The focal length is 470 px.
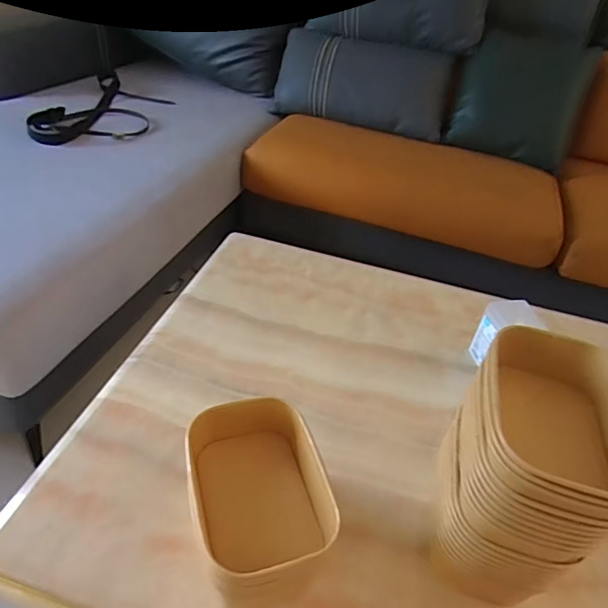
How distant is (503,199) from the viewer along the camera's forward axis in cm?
137.2

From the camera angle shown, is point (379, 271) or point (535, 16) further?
point (535, 16)

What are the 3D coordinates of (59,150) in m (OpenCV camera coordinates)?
(-0.611, -0.383, 1.178)

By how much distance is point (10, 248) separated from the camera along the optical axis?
36.74 inches

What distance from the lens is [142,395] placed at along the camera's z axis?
608 millimetres

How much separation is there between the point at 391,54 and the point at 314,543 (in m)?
1.45

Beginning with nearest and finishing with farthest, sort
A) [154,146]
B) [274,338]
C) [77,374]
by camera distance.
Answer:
[274,338]
[77,374]
[154,146]

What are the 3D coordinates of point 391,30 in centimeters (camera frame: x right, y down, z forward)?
(26.6, -82.6, 142.6)

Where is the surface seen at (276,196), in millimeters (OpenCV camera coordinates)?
(-86, -331, 1454)

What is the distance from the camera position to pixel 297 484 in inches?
18.79

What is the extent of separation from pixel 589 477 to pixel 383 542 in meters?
0.21

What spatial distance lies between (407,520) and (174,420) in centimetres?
29.9

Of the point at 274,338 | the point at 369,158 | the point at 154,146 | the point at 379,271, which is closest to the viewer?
the point at 274,338

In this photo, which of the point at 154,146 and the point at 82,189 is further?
the point at 154,146

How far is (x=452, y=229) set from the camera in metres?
1.47

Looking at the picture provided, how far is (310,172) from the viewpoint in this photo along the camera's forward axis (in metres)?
1.45

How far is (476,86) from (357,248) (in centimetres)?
64.7

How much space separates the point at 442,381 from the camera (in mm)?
675

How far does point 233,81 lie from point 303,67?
30.8 centimetres

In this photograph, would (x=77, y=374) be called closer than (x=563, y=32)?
Yes

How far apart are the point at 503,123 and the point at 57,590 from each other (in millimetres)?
1632

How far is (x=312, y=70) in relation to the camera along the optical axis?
1.52 meters

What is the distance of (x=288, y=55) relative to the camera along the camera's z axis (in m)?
1.53
